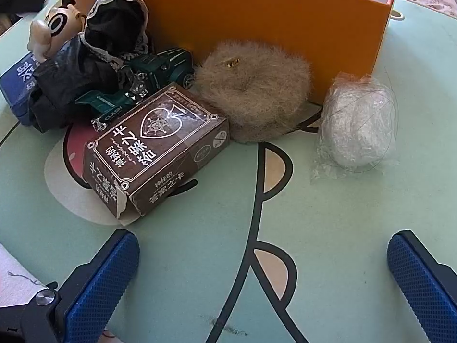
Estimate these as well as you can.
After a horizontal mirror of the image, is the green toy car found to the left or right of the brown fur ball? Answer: Right
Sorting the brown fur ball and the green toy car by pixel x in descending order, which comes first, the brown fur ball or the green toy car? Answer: The brown fur ball
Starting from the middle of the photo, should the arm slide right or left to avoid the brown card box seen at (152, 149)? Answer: Right
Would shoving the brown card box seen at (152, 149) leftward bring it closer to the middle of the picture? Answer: No
